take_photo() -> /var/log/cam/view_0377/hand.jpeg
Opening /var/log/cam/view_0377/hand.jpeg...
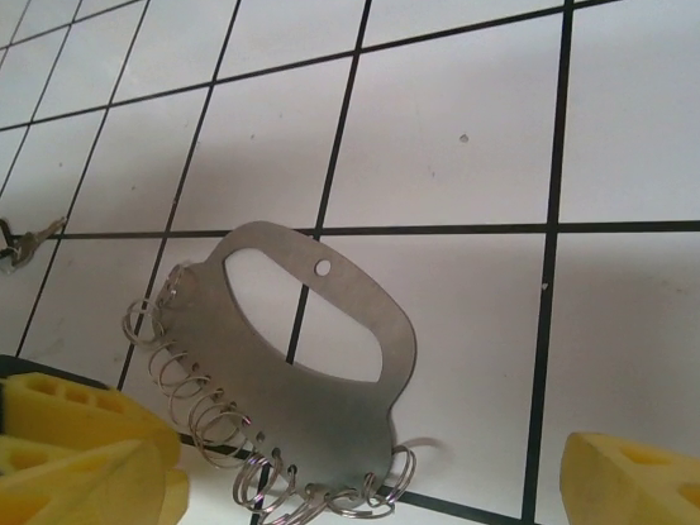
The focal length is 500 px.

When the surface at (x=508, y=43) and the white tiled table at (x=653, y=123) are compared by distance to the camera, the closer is the white tiled table at (x=653, y=123).
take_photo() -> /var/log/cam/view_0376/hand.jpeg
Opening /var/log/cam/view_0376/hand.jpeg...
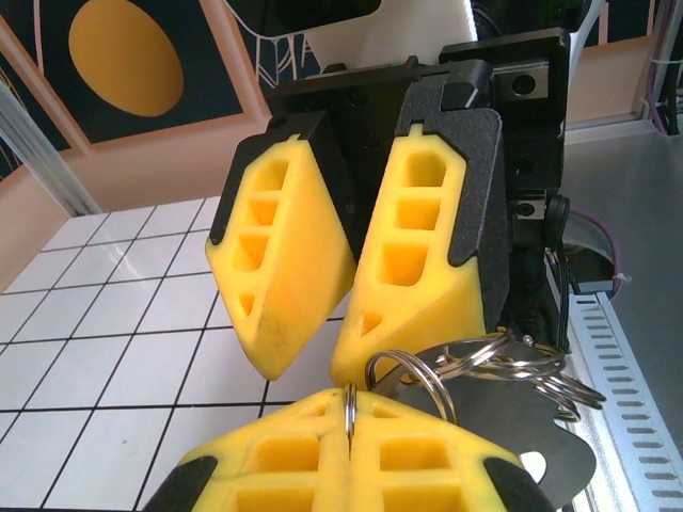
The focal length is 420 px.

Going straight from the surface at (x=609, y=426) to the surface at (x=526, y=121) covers 31.0 centimeters.
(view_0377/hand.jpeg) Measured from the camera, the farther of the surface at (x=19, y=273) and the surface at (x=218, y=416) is the surface at (x=19, y=273).
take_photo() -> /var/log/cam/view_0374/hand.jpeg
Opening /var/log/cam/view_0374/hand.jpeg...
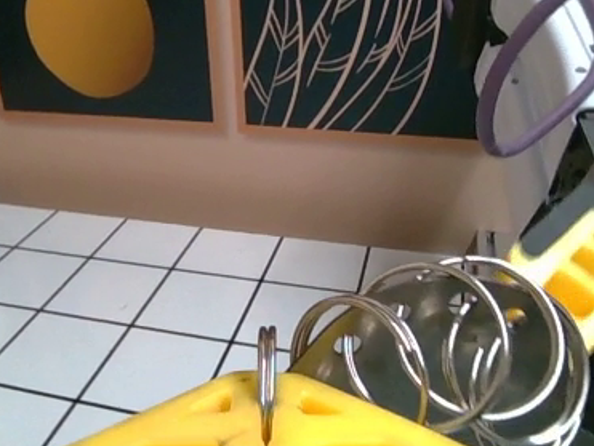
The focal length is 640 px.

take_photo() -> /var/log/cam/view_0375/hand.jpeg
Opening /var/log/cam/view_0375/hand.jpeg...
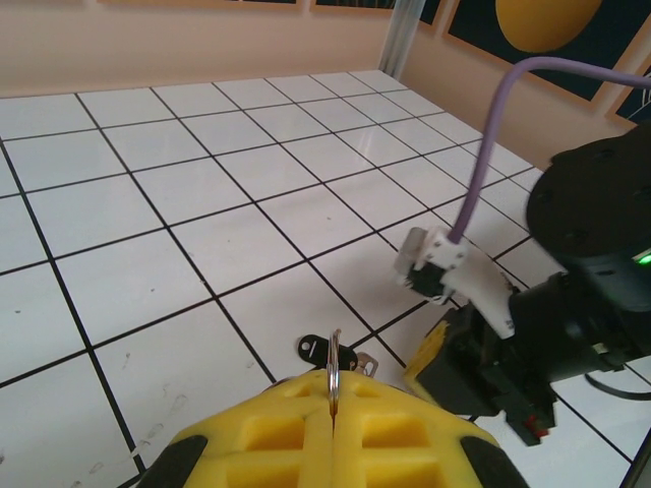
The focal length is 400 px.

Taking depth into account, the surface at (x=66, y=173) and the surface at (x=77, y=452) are 29.7 centimeters apart.
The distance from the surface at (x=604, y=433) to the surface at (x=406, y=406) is 35.5 centimeters.
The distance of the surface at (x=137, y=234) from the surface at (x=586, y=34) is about 71.9 centimeters.
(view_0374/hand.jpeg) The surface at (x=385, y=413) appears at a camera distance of 8.1 centimeters.
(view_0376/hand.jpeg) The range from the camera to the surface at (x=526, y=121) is 12.4 centimeters.
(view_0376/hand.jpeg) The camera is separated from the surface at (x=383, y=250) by 9.6 centimeters.
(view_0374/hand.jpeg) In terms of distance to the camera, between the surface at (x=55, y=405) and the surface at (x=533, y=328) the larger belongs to the surface at (x=55, y=405).
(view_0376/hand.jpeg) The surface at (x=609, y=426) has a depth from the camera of 32.8 centimeters.
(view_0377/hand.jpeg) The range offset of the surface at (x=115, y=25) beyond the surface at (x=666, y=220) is 23.1 centimeters.
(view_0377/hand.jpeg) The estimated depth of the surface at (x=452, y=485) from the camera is 16.3 centimeters.
